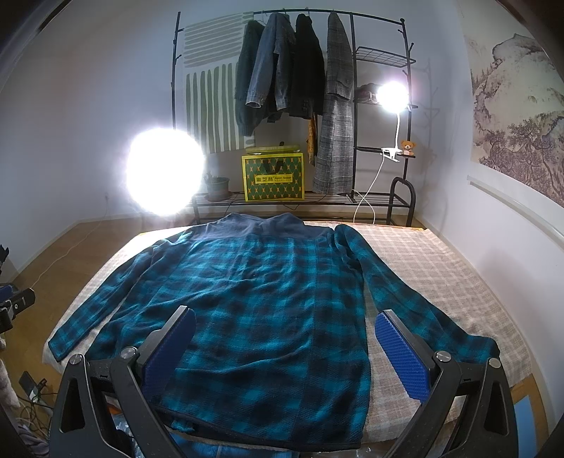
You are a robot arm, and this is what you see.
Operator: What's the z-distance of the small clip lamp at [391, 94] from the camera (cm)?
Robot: 74.2 cm
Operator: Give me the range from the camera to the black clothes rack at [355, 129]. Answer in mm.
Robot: 1053 mm
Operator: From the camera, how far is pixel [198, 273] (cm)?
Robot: 51.7 cm
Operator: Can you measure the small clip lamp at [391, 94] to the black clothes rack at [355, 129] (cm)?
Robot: 33.1 cm
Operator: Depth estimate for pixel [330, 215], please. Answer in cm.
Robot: 161.0 cm
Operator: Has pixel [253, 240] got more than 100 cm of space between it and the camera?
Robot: no
